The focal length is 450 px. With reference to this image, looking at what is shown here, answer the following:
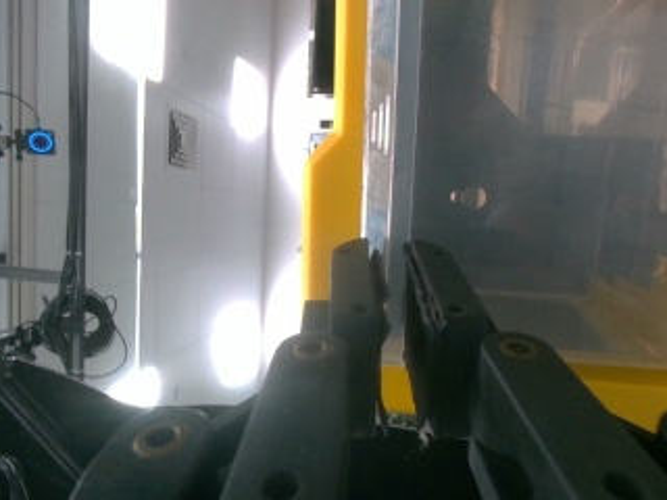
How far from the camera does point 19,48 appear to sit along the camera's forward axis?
1817 millimetres

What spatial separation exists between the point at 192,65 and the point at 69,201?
1.800m

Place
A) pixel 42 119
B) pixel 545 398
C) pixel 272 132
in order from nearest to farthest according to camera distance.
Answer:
pixel 545 398, pixel 42 119, pixel 272 132

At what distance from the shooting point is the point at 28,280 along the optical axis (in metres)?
1.654

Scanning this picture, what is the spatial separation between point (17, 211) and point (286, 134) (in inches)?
83.78

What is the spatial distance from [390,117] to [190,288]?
3.148 m

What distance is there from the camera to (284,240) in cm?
370.1

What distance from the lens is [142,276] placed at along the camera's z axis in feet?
8.487

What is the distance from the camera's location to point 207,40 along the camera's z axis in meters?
3.067

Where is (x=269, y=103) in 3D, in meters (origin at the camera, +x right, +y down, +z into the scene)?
(-0.517, -1.198, 3.695)

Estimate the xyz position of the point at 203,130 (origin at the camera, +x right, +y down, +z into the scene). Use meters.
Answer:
(-0.884, -0.815, 3.089)

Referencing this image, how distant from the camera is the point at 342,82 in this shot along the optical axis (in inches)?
3.61

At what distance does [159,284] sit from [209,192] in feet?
2.594

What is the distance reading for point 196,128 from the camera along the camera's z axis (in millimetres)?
3017

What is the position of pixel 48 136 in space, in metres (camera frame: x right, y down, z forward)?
(-0.805, -0.322, 1.288)

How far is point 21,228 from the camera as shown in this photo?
75.97 inches

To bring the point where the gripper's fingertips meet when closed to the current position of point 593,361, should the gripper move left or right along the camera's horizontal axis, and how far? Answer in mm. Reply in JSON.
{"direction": "right", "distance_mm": 44}

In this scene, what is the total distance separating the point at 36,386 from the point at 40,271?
1.754 ft

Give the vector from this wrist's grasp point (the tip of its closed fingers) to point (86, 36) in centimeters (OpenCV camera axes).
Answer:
(-77.6, -66.9, 129.2)

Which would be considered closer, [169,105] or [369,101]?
[369,101]

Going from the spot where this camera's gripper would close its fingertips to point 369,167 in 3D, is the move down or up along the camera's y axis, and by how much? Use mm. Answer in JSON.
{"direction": "up", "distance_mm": 25}

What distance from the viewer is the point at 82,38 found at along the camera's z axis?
139.9cm

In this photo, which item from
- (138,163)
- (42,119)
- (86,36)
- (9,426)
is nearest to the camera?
(9,426)

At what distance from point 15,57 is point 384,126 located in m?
2.254

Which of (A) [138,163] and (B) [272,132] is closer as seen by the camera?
(A) [138,163]

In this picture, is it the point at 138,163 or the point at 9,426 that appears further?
the point at 138,163

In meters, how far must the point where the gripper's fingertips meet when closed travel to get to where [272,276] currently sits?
3.674
